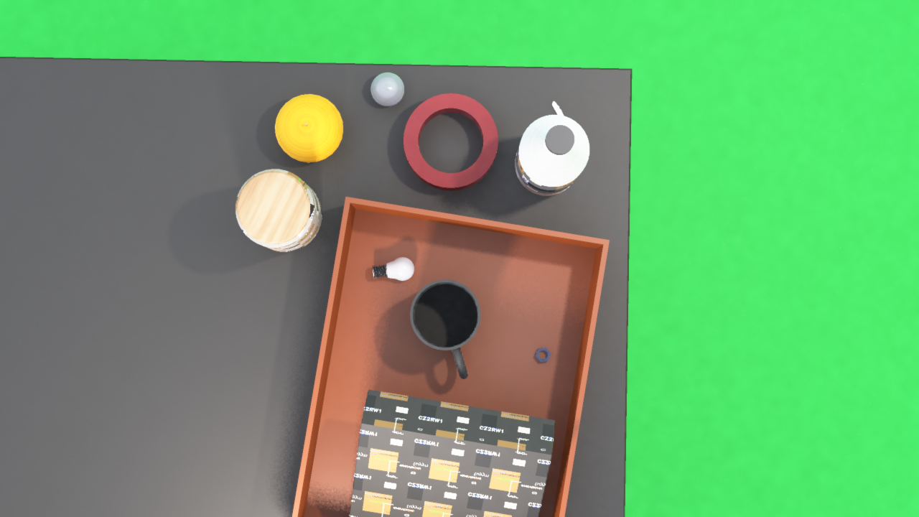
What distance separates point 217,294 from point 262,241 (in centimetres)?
17.6

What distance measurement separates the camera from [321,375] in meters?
2.142

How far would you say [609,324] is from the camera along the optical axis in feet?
7.423

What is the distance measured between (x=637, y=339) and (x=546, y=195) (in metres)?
0.684

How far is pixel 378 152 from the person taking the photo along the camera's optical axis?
2.270m

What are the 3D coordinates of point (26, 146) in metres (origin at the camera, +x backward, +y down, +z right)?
(-2.270, -0.132, -0.513)

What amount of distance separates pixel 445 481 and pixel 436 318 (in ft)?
0.693

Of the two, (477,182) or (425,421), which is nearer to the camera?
(425,421)

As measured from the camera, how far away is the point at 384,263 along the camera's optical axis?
226.2 centimetres

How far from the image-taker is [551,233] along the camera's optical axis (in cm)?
214.6

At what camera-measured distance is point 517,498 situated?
84.62 inches

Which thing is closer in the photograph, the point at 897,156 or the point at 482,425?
the point at 482,425

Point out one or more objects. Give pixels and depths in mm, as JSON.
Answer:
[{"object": "ball", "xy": [387, 89], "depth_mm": 2233}]

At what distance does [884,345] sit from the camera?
289.7 centimetres

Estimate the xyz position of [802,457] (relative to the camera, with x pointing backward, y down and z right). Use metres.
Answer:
(-2.891, 0.301, 0.518)

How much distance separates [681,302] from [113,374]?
0.985 m

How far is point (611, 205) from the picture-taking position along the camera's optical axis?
2.268m

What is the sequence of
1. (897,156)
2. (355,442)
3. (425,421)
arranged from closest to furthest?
1. (425,421)
2. (355,442)
3. (897,156)
